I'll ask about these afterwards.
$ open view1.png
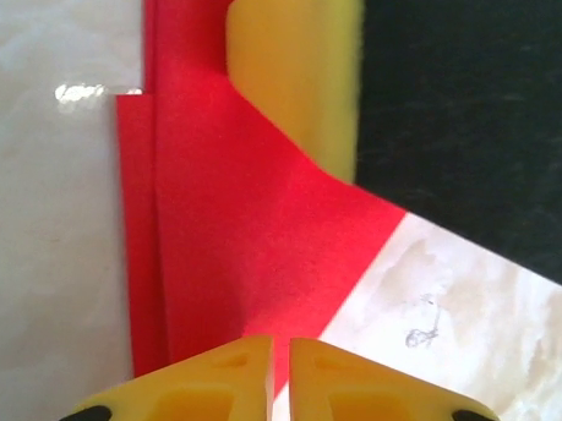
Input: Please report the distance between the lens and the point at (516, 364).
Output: approx. 7.1 inches
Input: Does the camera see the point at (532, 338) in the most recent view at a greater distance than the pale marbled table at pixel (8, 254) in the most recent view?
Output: yes
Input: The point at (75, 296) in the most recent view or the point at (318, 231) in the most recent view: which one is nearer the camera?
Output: the point at (75, 296) in the most recent view
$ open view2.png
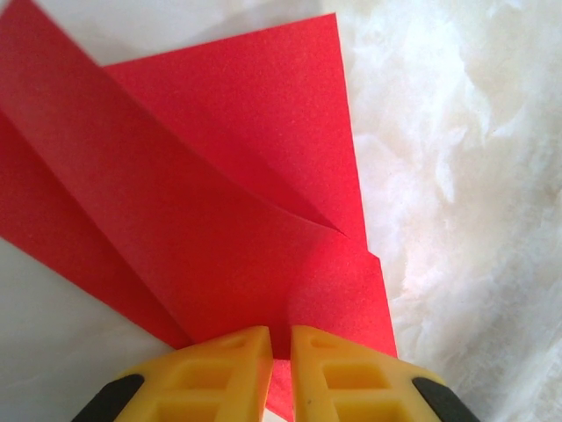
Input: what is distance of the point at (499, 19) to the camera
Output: approx. 4.2 inches
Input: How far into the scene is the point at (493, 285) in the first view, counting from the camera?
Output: approx. 6.4 inches
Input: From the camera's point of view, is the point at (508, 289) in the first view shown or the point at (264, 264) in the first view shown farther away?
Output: the point at (508, 289) in the first view shown
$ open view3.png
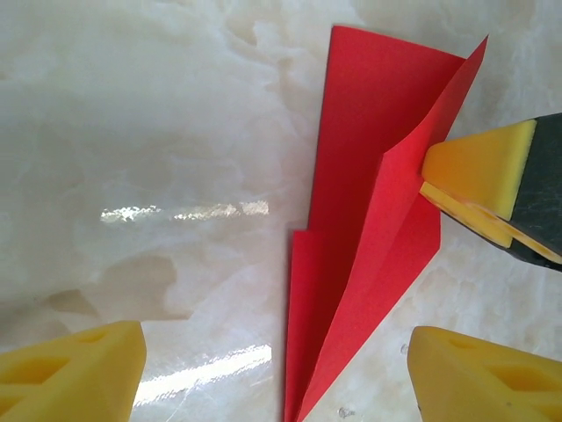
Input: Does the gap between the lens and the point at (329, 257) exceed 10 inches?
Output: no
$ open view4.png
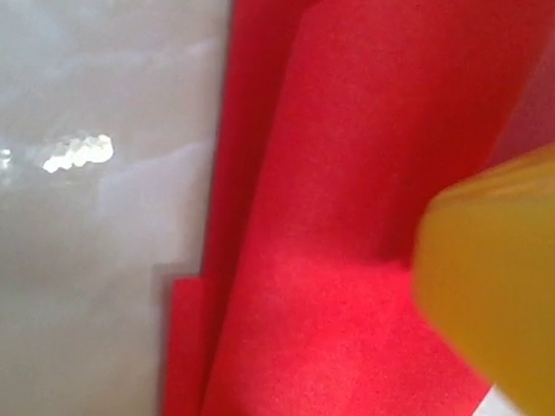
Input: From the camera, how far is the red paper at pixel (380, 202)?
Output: approx. 3.9 inches
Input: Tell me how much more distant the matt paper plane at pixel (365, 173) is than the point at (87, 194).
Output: approx. 1.0 inches
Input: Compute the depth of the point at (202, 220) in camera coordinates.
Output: approx. 3.2 inches
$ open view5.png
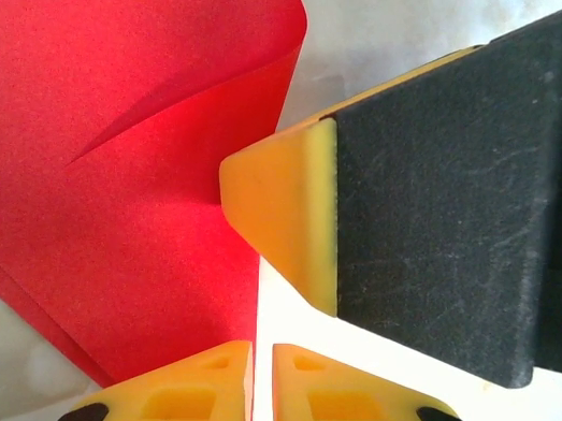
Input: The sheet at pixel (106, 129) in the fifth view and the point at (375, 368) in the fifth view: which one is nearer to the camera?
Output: the sheet at pixel (106, 129) in the fifth view
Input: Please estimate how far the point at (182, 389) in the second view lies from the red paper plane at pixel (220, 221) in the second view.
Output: approx. 1.3 inches
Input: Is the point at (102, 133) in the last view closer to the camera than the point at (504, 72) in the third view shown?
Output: yes
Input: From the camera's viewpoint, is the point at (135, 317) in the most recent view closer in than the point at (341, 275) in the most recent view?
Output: no
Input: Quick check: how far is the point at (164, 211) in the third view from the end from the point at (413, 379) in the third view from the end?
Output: approx. 3.7 inches
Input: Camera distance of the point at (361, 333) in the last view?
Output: approx. 5.8 inches
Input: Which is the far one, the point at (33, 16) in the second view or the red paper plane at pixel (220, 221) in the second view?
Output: the red paper plane at pixel (220, 221) in the second view
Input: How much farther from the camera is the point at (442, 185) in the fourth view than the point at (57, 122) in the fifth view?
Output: 1.0 inches
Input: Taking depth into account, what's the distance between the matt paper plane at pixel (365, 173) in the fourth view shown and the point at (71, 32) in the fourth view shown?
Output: approx. 2.0 inches
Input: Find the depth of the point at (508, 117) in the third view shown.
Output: approx. 10.0 inches
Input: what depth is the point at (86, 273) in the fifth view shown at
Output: approx. 3.4 inches
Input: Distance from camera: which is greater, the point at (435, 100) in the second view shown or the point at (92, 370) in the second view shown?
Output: the point at (435, 100) in the second view shown
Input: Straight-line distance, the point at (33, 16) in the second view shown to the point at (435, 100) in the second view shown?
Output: approx. 3.8 inches
